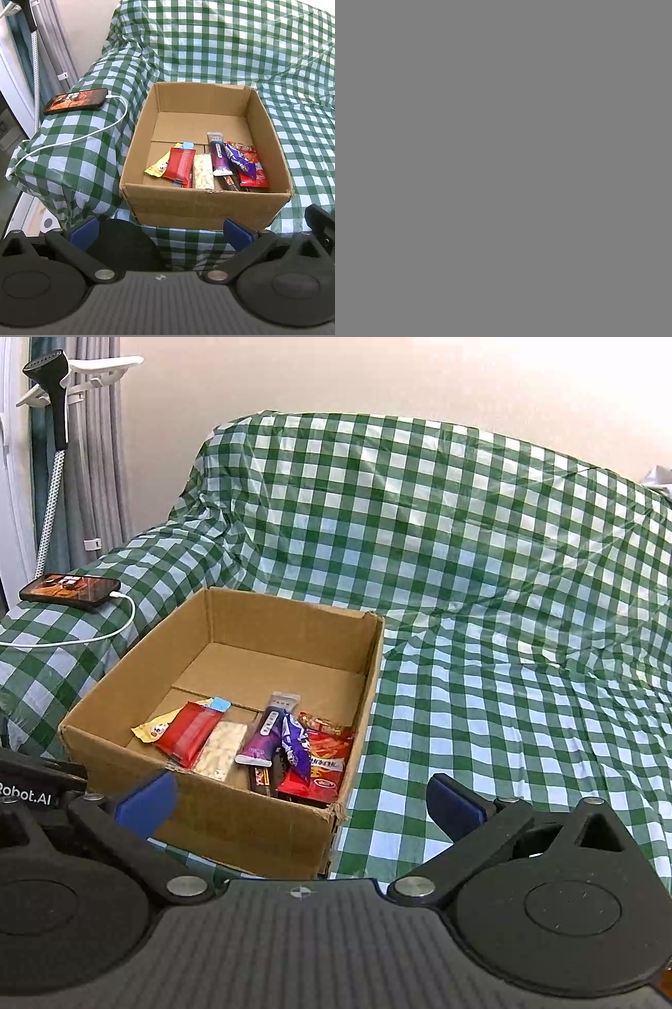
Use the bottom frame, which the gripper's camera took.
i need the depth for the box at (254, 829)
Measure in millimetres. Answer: 302 millimetres
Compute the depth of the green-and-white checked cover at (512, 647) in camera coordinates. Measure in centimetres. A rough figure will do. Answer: 75 centimetres
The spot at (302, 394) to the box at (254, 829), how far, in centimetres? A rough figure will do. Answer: 95 centimetres
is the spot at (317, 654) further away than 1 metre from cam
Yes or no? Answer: no
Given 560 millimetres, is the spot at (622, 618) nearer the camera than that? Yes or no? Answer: no
